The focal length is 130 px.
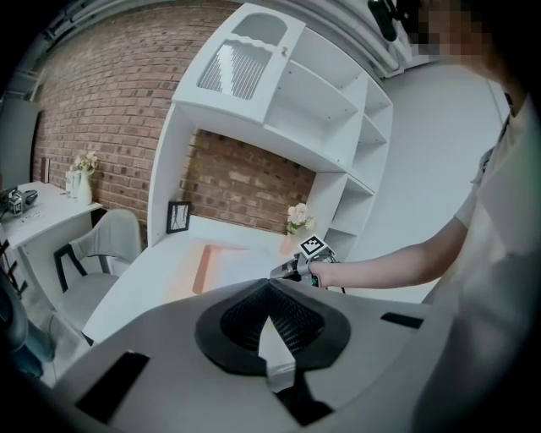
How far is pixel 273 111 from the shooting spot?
0.55 meters

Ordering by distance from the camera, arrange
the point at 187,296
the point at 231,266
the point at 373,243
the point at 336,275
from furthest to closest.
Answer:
the point at 373,243 → the point at 231,266 → the point at 336,275 → the point at 187,296

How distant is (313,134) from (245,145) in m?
0.39

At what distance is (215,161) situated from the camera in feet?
2.04

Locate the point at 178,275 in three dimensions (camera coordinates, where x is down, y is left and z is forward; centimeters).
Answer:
(14.5, 23.0, 27.0)

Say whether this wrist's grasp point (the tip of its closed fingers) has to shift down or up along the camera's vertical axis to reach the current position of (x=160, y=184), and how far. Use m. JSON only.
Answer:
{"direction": "up", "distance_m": 0.171}

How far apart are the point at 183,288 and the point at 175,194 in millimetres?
468

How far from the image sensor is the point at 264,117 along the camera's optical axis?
0.33 metres

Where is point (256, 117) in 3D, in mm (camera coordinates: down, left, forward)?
(-305, 38, 329)

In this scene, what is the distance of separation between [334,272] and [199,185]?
2.352 ft

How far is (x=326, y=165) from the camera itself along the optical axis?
523 millimetres

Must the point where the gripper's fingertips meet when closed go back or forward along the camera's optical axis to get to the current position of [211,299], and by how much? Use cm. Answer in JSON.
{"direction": "back", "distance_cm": 4.1}

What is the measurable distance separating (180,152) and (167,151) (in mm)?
119

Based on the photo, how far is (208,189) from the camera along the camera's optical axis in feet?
2.16

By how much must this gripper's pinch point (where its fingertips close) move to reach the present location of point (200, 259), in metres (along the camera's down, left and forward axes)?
(0.072, 0.218, 0.246)

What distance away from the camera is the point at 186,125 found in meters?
0.39

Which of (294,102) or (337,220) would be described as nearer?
(294,102)

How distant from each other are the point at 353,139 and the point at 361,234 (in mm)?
509

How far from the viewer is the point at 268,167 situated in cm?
70.7

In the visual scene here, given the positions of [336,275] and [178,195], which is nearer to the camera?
[336,275]

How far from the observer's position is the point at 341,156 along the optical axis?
0.53 meters

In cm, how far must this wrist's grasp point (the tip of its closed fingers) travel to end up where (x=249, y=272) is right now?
40.5

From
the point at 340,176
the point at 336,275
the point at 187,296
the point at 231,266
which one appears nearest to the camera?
the point at 187,296

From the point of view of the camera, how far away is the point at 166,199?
436 mm

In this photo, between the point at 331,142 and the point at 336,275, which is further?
the point at 331,142

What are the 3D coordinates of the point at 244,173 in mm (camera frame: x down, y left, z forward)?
(-250, 136, 685)

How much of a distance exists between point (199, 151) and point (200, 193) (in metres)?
0.22
